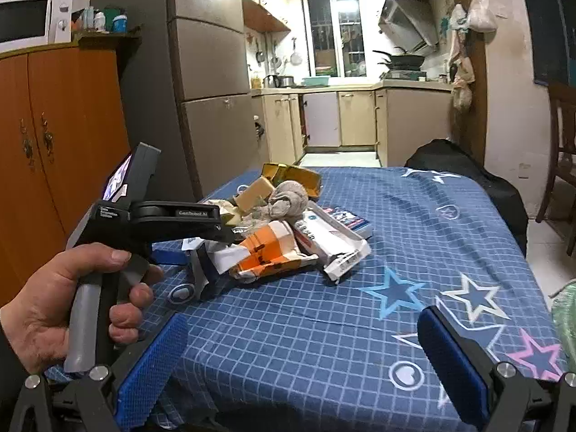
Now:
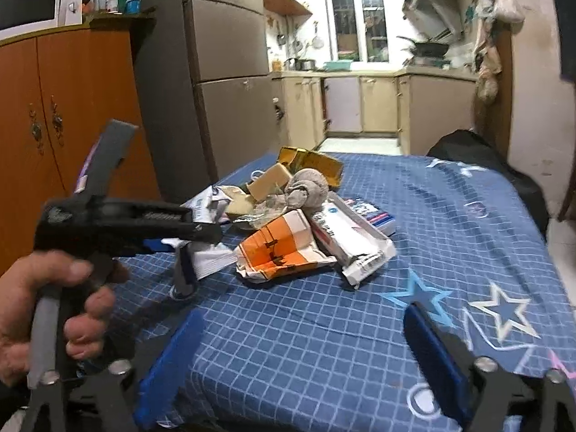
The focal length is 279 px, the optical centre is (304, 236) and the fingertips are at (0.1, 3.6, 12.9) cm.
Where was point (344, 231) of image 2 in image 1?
[323, 235]
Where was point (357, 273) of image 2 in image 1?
[337, 270]
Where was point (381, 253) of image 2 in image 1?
[357, 251]
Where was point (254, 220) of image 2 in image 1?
[243, 231]
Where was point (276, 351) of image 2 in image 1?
[269, 341]
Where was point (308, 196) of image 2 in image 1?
[291, 205]
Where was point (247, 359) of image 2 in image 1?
[244, 349]
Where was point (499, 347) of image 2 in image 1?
[471, 328]
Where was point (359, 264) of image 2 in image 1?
[338, 262]
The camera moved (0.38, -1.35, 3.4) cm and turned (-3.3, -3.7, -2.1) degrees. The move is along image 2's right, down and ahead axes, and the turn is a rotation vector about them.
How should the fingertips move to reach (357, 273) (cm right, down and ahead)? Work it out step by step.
Same point in image 1: (337, 270)
Lens distortion: small
Corrected for the turn = (337, 270) rotated by (3.3, 3.7, 2.1) degrees = (354, 256)
Parallax in y = 256 - 273 = -17 px
Pixels from centre = 256 - 236 = 20 px
Depth = (focal length * move down - pixels from centre * move ahead) / parallax = (279 * (-1.35) - 20 * 3.4) / (-17) = (-376.65 - 68) / (-17) = -444.65 / (-17) = 26.2 cm
Right of the camera = (x - centre x) * depth / focal length = (357 - 304) * 26.2 / 279 = 5.0 cm
Down from the camera = (y - centre y) * depth / focal length = (273 - 236) * 26.2 / 279 = 3.5 cm
From the fingertips = (right, down, depth) - fingertips = (5.0, 3.5, 26.2) - (0.1, 3.6, 12.9) = (4.9, -0.1, 13.3) cm
Between the fingers? no
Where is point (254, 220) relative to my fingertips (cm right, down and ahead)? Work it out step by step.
Same point in image 1: (243, 231)
Lens distortion: small
Corrected for the turn = (243, 231) rotated by (3.3, 3.7, 2.1) degrees = (262, 213)
Parallax in x = 262 - 254 = 8 px, too small to triangulate
Depth: about 32.7 cm
Right of the camera = (x - centre x) * depth / focal length = (254 - 304) * 32.7 / 279 = -5.9 cm
Down from the camera = (y - centre y) * depth / focal length = (220 - 236) * 32.7 / 279 = -1.9 cm
From the fingertips = (right, down, depth) - fingertips = (-5.9, -1.9, 32.7) - (0.1, 3.6, 12.9) = (-6.0, -5.5, 19.8) cm
Between the fingers? no
